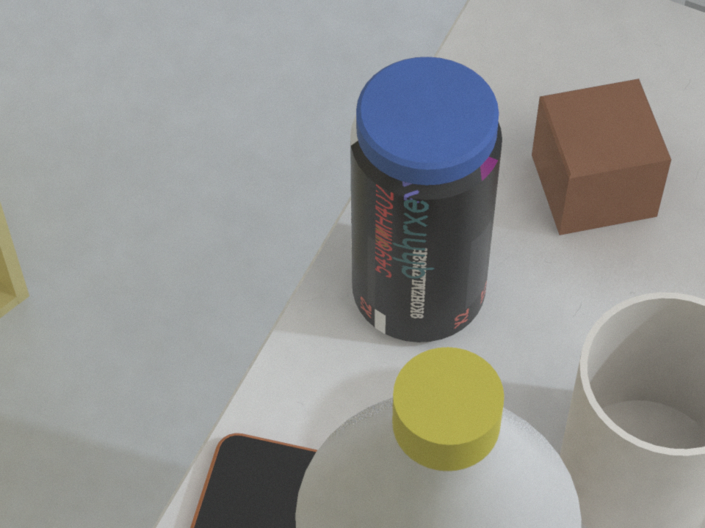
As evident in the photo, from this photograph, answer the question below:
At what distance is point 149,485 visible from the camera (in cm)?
175.9

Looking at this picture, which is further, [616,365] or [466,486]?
[616,365]

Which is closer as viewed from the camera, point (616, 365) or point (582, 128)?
point (616, 365)

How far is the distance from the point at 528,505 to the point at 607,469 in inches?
9.35

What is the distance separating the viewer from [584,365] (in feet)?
2.354

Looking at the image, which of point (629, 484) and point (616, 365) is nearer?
point (629, 484)

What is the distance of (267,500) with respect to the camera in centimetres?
78.1

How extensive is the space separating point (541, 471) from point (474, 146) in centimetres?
23.5

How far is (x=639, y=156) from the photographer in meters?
0.831

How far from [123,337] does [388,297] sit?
3.570ft

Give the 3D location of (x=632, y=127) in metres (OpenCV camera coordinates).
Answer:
(0.137, -0.067, 0.840)

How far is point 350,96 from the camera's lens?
80.00 inches

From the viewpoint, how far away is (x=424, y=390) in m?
0.466

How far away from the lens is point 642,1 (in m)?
0.952

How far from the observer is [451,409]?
463 millimetres

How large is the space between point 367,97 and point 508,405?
6.88 inches

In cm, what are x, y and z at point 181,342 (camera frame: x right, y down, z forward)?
(-18.4, 8.5, 185.1)
